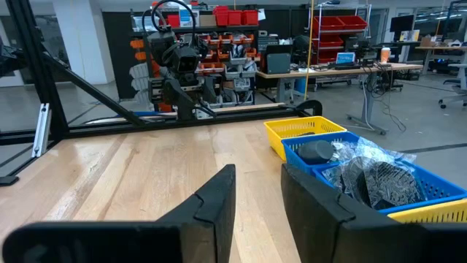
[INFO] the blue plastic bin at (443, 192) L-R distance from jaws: 26 cm to the right
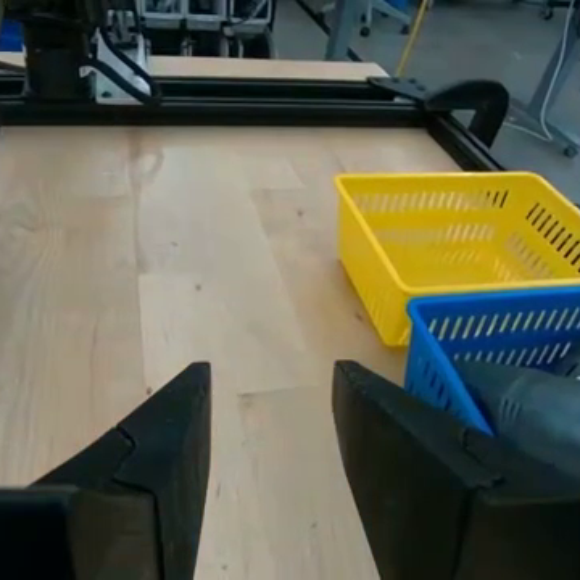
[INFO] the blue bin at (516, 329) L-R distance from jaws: 15 cm to the right
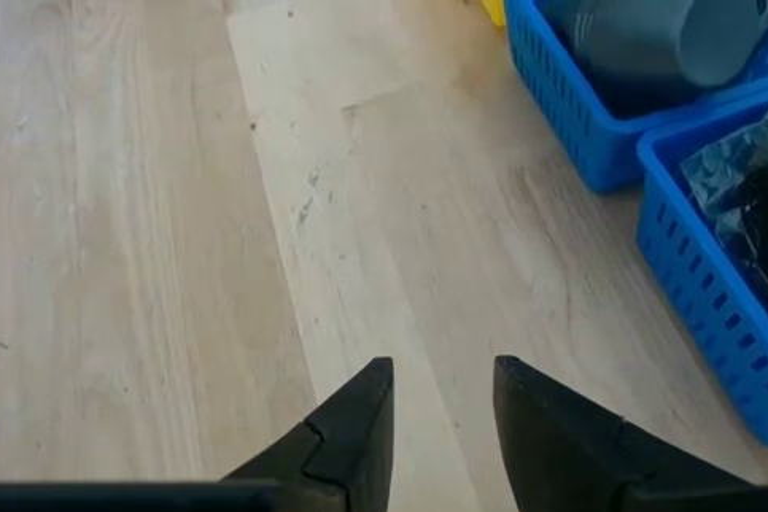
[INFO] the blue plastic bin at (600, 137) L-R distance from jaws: 6 cm to the right
